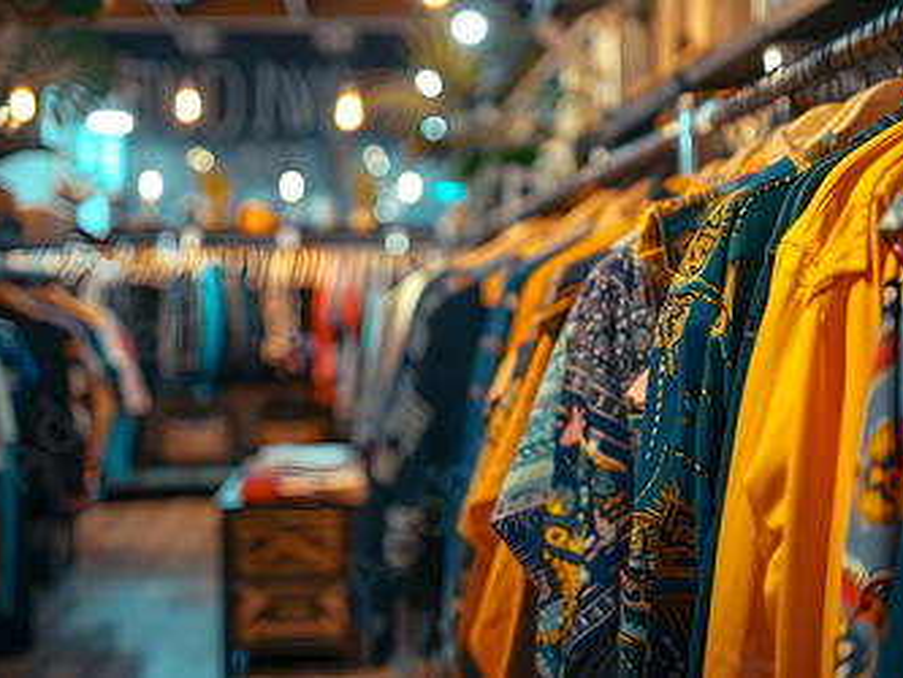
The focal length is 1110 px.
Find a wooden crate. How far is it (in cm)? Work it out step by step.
Pixel: (286, 579)
Edge pixels: (242, 470), (296, 657)
Apparent span = √((296 − 242)² + (657 − 470)²) = 195 px
Actual span ≈ 63.4 cm
Distance = focal length × actual span / apparent span = 1110 × 63.4 / 195 = 360.9 cm
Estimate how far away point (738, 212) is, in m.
1.516
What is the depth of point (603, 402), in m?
1.692
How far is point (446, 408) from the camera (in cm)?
245.0
